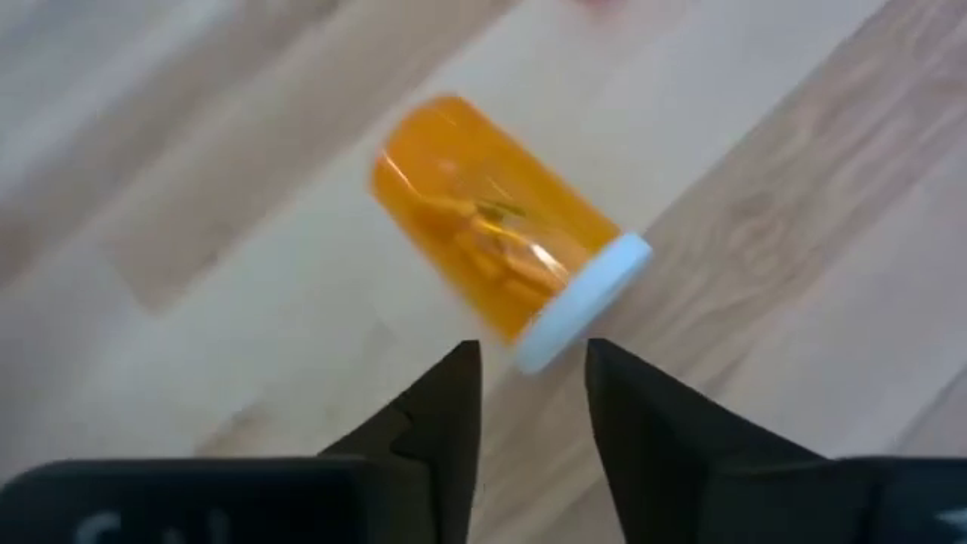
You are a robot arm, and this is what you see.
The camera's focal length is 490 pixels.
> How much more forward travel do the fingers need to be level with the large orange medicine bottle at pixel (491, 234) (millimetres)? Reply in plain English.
To be level with the large orange medicine bottle at pixel (491, 234), the gripper must still advance 13 millimetres.
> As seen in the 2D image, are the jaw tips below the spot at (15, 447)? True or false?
False.
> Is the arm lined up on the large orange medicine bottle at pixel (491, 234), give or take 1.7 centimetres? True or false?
False.
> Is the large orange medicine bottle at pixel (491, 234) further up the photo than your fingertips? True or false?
True.
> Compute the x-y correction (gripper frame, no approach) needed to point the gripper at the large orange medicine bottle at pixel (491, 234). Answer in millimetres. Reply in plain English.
To line the gripper up with the large orange medicine bottle at pixel (491, 234) in its own frame, it should move 9 millimetres left and 26 millimetres up.
